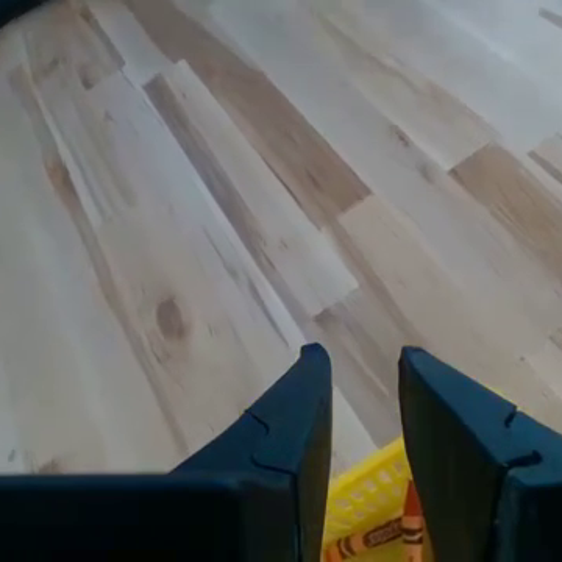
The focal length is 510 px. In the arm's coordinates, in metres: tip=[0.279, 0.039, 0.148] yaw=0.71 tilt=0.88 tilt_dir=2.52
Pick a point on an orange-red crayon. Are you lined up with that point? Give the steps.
Orange-red crayon: at (378, 539)
Spot straight below the gripper: (436, 466)
Gap right in the image ≈ -0.027 m
Gap up in the image ≈ -0.032 m
Image right, in the arm's axes = (cos(yaw), sin(yaw)) = (cos(0.71), sin(0.71)) = (0.758, 0.652)
Image up, in the arm's axes = (-sin(yaw), cos(yaw)) = (-0.652, 0.758)
Move = gap right × image right + gap up × image up = -0.027 × (0.758, 0.652) + (-0.032) × (-0.652, 0.758) = (0.000, -0.042) m
New position = tip + move = (0.279, 0.039) + (0.000, -0.042) = (0.279, -0.003) m
Length of the move = √(0.000² + (-0.042)²) = 0.042 m
Lined up (within 0.02 m)? 0.042 ≥ 0.02, so no
